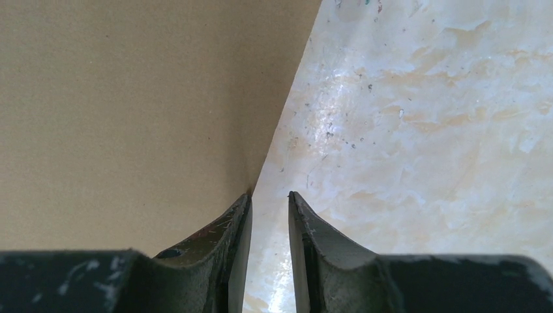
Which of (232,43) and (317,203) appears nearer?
(232,43)

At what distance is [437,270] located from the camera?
3.2 cm

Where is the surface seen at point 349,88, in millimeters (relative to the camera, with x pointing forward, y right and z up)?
(188, 49, 47)

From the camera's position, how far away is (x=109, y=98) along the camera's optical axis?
0.158 meters

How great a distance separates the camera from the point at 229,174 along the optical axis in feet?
0.622

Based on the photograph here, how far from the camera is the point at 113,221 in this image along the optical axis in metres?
0.190

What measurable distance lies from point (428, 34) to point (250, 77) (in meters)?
0.116

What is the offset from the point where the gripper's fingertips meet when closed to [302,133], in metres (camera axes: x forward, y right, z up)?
(0.051, 0.022, 0.038)

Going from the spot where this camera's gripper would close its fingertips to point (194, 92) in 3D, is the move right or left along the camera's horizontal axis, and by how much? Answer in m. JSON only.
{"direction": "left", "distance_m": 0.043}

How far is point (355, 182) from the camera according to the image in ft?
0.714

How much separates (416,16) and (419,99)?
5.3 centimetres

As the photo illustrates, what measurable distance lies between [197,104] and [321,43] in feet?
0.278

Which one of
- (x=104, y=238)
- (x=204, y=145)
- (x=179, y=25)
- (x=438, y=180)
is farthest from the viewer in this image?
(x=438, y=180)

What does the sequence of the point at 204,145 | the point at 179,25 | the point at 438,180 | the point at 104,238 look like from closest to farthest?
the point at 179,25, the point at 204,145, the point at 104,238, the point at 438,180

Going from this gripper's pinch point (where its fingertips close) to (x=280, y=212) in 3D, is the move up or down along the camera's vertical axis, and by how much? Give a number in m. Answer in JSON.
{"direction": "down", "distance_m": 0.023}

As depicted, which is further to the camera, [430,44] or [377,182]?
[377,182]

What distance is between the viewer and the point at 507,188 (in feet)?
0.741

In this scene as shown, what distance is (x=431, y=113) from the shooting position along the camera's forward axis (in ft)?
0.646

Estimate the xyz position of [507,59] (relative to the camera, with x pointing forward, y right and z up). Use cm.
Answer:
(18.3, 15.2, 6.5)

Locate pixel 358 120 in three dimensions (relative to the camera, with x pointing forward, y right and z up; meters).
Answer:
(0.197, 0.057, 0.027)

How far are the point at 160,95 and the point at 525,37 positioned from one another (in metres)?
0.230

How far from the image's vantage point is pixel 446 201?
0.229m

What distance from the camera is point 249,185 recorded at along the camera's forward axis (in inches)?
8.21

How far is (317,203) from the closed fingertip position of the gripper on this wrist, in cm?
8.6

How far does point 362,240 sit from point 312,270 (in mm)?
188

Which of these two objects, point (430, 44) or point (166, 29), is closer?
point (166, 29)

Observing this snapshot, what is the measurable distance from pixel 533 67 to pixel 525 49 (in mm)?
15
